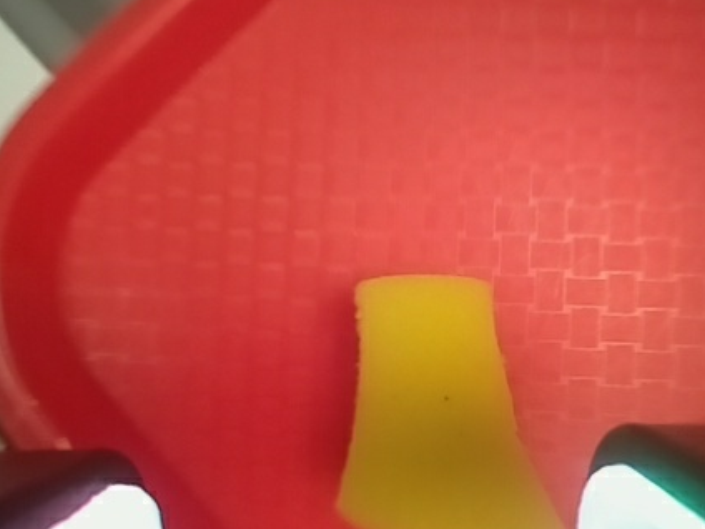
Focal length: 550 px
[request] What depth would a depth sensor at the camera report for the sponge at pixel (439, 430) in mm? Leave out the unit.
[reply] 98
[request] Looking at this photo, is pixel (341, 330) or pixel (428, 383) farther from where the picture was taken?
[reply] pixel (341, 330)
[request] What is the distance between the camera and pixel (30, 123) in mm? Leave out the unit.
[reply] 121
